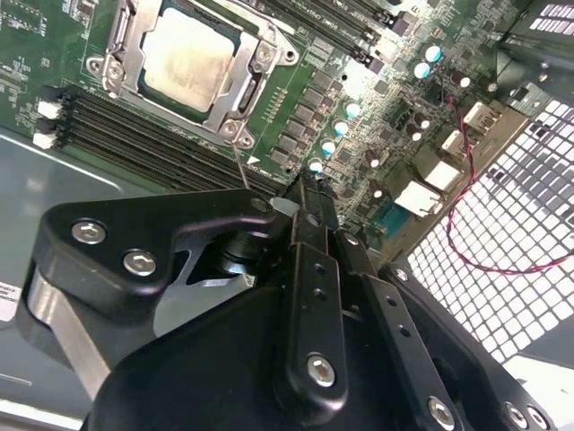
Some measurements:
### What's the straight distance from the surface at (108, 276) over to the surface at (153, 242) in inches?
0.5 inches

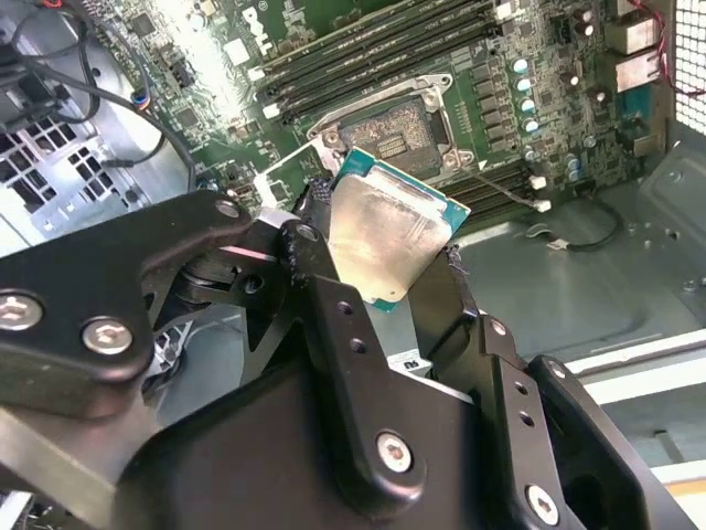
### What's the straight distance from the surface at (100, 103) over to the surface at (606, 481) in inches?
13.9 inches

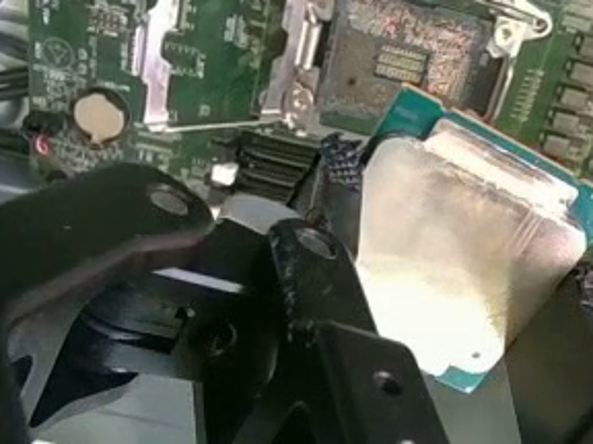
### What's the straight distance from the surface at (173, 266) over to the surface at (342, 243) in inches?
1.2 inches

